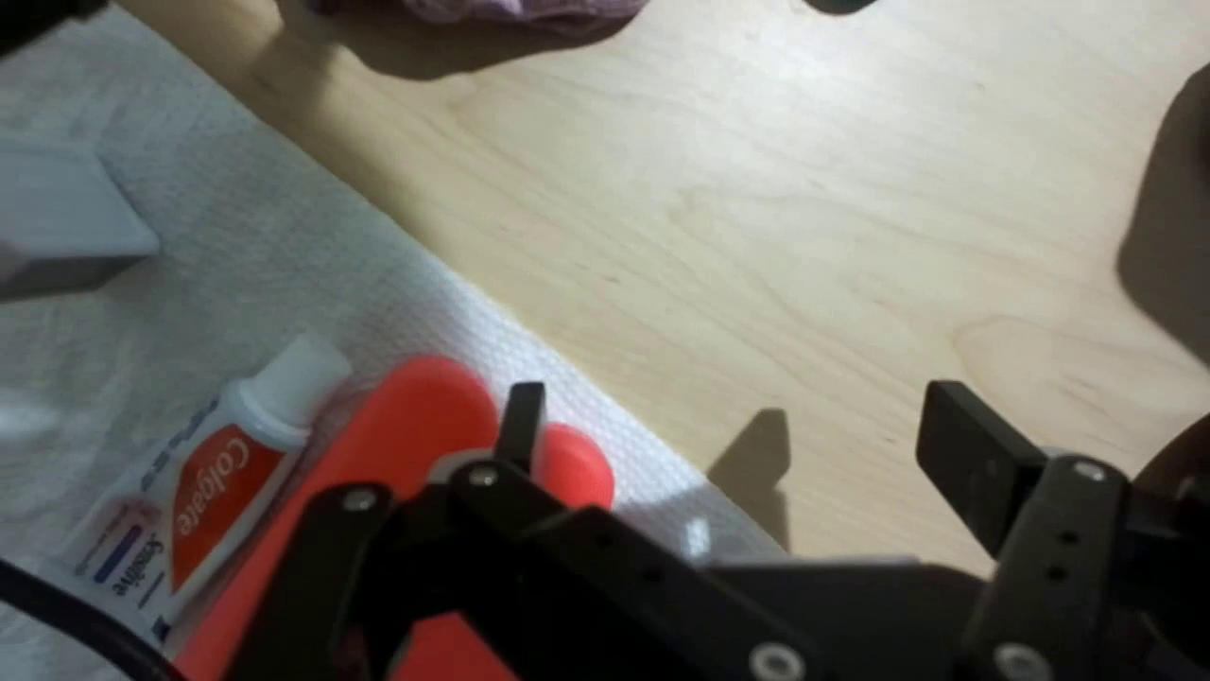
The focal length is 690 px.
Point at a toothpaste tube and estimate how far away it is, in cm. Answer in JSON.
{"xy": [218, 501], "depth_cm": 18.9}
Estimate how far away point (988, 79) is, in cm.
21.0
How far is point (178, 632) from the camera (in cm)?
19.8
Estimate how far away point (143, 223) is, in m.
0.188
